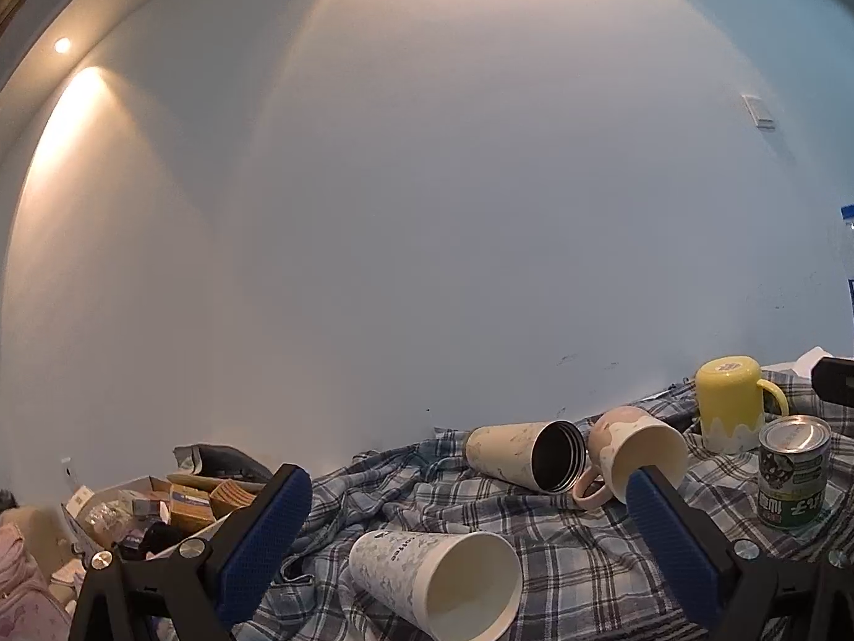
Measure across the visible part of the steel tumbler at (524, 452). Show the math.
Physical size ≈ 7.4 cm
Opposite edges: (523, 423), (527, 489)
Apparent size = √((527 − 523)² + (489 − 423)²) = 66 px
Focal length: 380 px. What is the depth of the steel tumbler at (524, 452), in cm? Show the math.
Depth = focal length × physical size ÷ apparent size = 380 × 7.4 ÷ 66 = 42.6 cm
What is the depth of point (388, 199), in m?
0.600
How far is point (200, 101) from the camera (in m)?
0.558
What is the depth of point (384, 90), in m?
0.578
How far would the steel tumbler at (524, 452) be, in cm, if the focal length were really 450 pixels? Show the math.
Depth = focal length × physical size ÷ apparent size = 450 × 7.4 ÷ 66 = 50.5 cm
